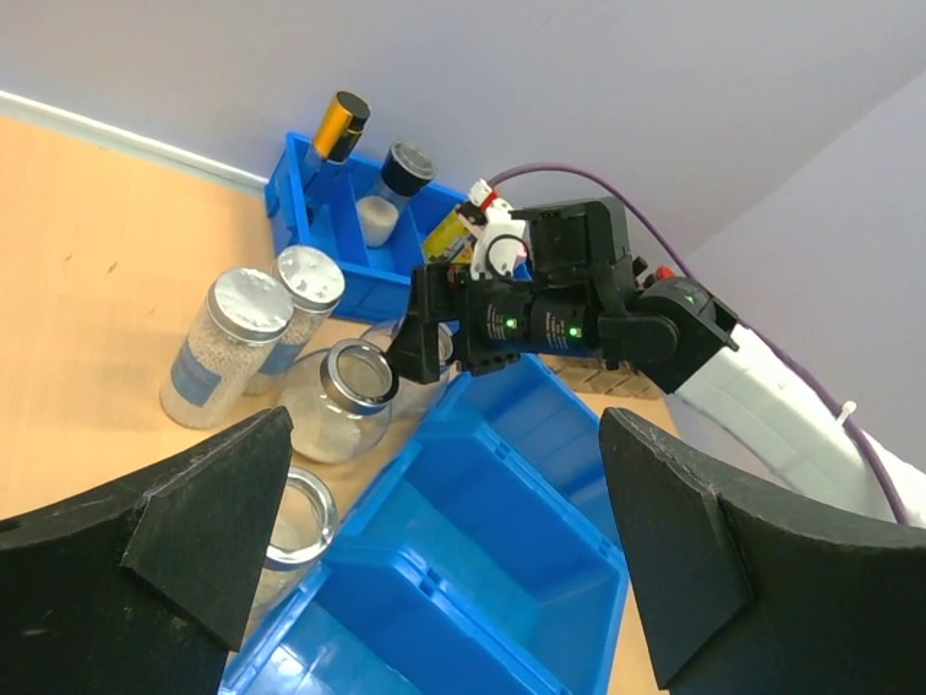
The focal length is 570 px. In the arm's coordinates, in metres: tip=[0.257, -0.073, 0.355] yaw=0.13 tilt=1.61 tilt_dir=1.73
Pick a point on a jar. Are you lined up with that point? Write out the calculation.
Jar: pixel (242, 319)
Spot straight below the gripper: (148, 678)
Offset right in the picture ≈ -0.036 m (measured parallel to the ground, though from here the point appears right of the landing spot)
Offset up in the picture ≈ 0.186 m
Picture right, in the arm's axes = (cos(yaw), sin(yaw)) = (cos(0.13), sin(0.13)) = (0.992, 0.130)
Picture up, in the arm's axes = (-sin(yaw), cos(yaw)) = (-0.130, 0.992)
Move = offset right · picture right + offset up · picture up = -0.036 · (0.992, 0.130) + 0.186 · (-0.130, 0.992) = (-0.060, 0.180) m
Goal = tip + move = (0.257, -0.073) + (-0.060, 0.180) = (0.197, 0.107) m
Distance to move = √((-0.060)² + 0.180²) = 0.190 m
Lined up (within 0.02 m)? 0.190 ≥ 0.02, so no
